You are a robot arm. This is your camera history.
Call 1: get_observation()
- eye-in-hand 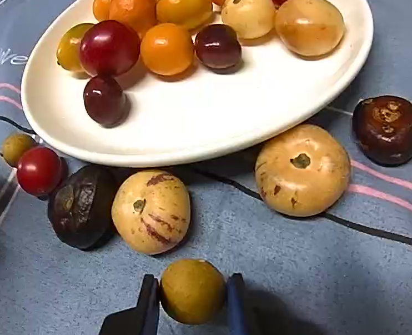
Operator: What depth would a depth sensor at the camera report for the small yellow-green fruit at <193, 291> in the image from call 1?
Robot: 4.2 inches
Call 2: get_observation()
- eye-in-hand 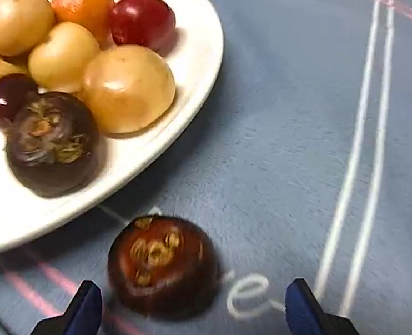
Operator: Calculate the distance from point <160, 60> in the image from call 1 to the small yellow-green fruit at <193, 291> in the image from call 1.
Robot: 6.0 inches
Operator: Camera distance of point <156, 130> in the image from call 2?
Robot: 6.1 inches
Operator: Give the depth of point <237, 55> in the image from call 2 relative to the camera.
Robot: 8.1 inches
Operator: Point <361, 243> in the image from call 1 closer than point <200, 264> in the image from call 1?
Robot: No
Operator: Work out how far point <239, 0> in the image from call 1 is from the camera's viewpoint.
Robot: 8.2 inches
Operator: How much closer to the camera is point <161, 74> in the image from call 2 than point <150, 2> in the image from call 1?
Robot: 3.4 inches
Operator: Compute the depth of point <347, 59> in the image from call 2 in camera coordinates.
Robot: 8.0 inches
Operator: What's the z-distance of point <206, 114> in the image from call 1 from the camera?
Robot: 8.0 inches
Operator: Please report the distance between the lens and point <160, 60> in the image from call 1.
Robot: 8.3 inches
